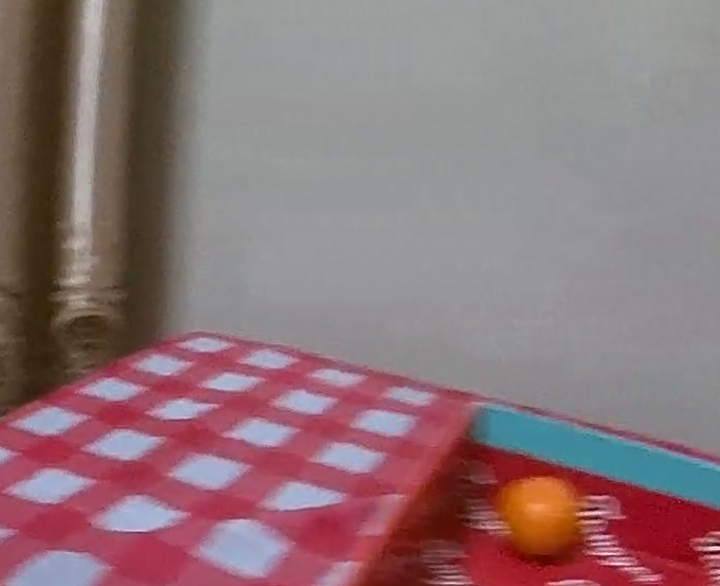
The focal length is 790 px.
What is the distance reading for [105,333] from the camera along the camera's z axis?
2.174 feet

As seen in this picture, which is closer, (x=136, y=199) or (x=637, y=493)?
(x=637, y=493)

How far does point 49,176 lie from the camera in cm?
62.9

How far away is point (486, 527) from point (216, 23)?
1.587 ft

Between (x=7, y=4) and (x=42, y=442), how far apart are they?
0.360 m

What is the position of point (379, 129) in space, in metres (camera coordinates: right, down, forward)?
(0.016, -0.131, 0.625)

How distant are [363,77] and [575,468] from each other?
370mm

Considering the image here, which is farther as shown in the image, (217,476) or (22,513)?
(217,476)

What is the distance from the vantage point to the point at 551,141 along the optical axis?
0.582 meters

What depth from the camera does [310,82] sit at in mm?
637

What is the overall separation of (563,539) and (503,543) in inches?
1.32

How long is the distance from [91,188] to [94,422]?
255 mm

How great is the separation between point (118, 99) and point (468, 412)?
419 millimetres

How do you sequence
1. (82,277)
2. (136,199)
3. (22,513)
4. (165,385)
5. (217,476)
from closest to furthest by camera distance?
(22,513), (217,476), (165,385), (82,277), (136,199)

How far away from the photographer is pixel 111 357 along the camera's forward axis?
0.670 metres

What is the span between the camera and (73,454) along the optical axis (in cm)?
40.0

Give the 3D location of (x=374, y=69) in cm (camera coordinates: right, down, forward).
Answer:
(1.3, -17.9, 61.8)

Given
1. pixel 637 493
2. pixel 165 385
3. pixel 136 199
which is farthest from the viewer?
pixel 136 199

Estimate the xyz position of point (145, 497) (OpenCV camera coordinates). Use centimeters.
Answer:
(-10.3, 9.7, 36.4)

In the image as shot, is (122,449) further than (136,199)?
No

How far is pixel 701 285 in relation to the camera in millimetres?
559

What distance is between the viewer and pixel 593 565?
1.153 feet

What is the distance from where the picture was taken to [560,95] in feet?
1.883
